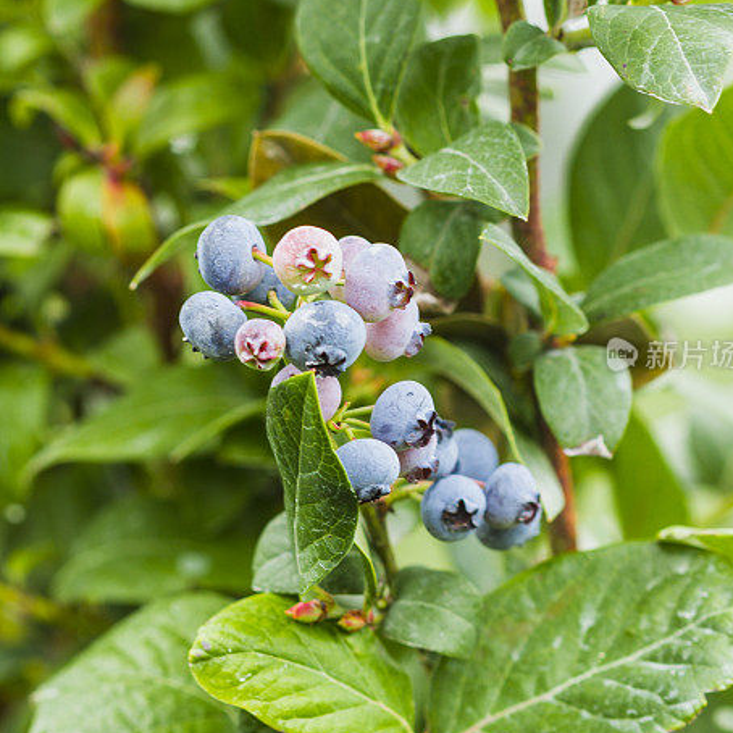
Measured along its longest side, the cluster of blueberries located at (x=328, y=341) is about 7 cm.
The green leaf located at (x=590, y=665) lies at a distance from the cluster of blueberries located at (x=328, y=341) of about 9 cm.
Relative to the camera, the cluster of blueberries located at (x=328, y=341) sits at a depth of 28 cm.
